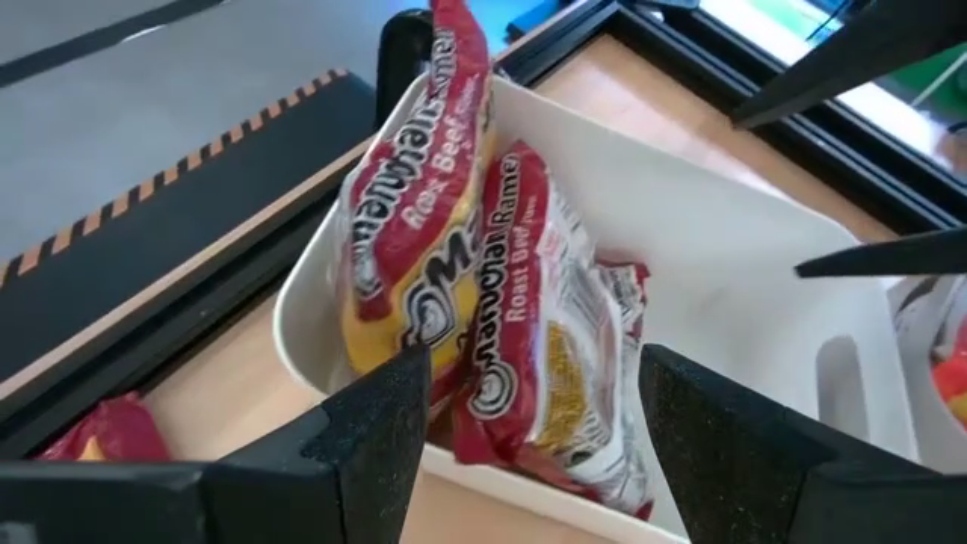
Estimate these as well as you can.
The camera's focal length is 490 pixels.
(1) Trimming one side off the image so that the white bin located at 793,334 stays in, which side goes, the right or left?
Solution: Left
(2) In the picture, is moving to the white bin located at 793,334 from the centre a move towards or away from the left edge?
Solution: Away from
